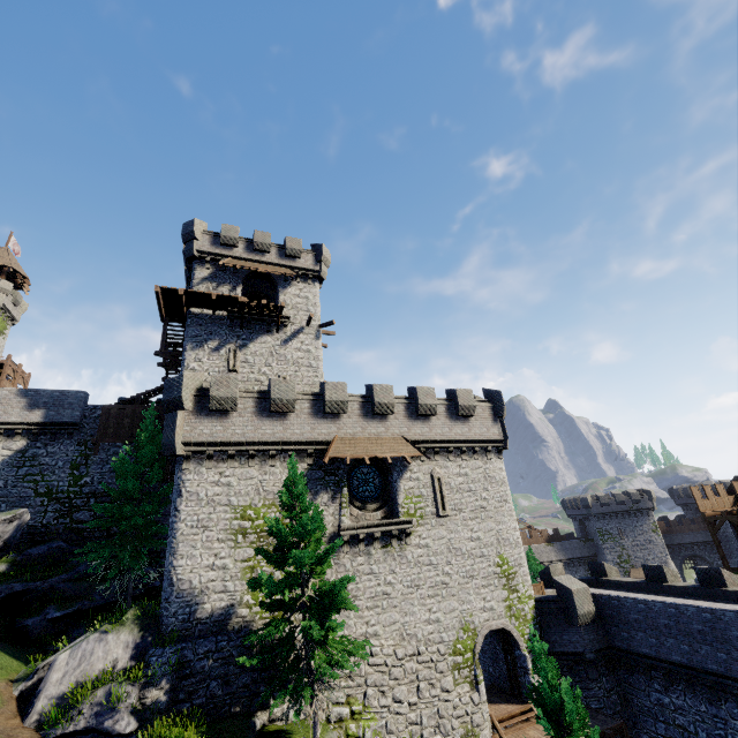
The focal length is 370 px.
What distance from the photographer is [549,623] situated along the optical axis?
21.2 m

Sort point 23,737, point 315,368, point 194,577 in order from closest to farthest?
point 23,737 → point 194,577 → point 315,368

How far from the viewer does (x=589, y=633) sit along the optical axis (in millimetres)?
20641

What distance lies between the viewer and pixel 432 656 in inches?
717

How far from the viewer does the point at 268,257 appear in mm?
30328

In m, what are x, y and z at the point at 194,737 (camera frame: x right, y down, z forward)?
(-5.77, 12.17, 12.19)

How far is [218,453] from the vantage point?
1847cm

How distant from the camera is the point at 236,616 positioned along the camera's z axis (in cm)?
1612

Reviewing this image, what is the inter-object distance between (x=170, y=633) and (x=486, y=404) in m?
21.1

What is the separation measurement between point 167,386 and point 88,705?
1223cm

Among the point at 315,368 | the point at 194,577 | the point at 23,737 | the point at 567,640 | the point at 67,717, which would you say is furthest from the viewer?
the point at 315,368

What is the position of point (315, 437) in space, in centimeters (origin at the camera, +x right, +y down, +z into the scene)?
(-294, 376, 2022)

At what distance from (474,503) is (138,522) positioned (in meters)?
19.7

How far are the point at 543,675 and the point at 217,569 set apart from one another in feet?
44.2

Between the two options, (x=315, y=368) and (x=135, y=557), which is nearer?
(x=135, y=557)

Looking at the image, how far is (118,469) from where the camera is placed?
74.3ft

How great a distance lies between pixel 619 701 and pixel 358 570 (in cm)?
1645

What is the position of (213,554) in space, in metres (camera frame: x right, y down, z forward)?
(-7.03, 8.39, 16.72)

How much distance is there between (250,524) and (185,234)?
22486 millimetres

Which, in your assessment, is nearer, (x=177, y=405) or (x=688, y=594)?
(x=177, y=405)

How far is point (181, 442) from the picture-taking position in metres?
17.7

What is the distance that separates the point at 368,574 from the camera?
18.8 metres

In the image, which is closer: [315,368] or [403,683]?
[403,683]
